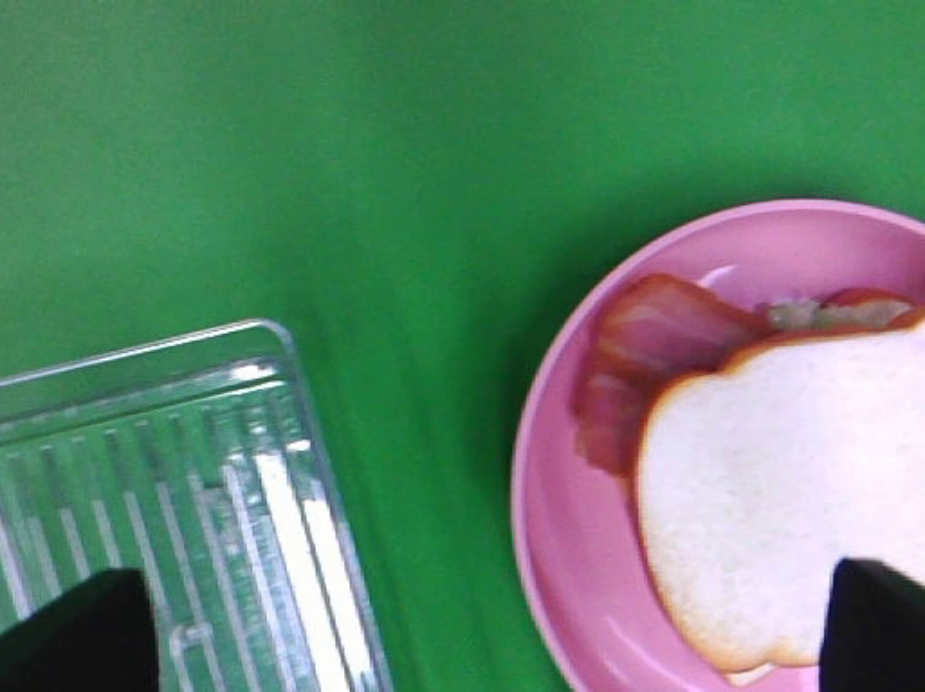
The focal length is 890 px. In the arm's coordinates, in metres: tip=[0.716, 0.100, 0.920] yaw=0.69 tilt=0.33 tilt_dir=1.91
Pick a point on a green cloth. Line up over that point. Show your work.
Green cloth: pixel (406, 181)
Where the gripper would land: (412, 450)
Offset right in the image ≈ -0.003 m
Offset up in the image ≈ 0.095 m
Image right, in the arm's axes = (cos(yaw), sin(yaw)) = (cos(0.69), sin(0.69)) = (0.771, 0.637)
Image up, in the arm's axes = (-sin(yaw), cos(yaw)) = (-0.637, 0.771)
Move = offset right * image right + offset up * image up = -0.003 * (0.771, 0.637) + 0.095 * (-0.637, 0.771) = (-0.063, 0.071) m
Target = tip + move = (0.716, 0.100) + (-0.063, 0.071) = (0.653, 0.171) m
Distance to move = sqrt((-0.063)^2 + 0.071^2) = 0.095 m
Lined up already (within 0.02 m)? 0.095 >= 0.02, so no
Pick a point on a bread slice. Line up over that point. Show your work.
Bread slice: pixel (895, 446)
Where the gripper would land: (412, 450)
Offset right in the image ≈ 0.145 m
Offset up in the image ≈ 0.010 m
Image right, in the arm's axes = (cos(yaw), sin(yaw)) = (cos(0.69), sin(0.69)) = (0.771, 0.637)
Image up, in the arm's axes = (-sin(yaw), cos(yaw)) = (-0.637, 0.771)
Move = offset right * image right + offset up * image up = 0.145 * (0.771, 0.637) + 0.010 * (-0.637, 0.771) = (0.105, 0.100) m
Target = tip + move = (0.716, 0.100) + (0.105, 0.100) = (0.821, 0.200) m
Distance to move = sqrt(0.105^2 + 0.100^2) = 0.145 m
Lined up already (within 0.02 m)? 0.145 >= 0.02, so no
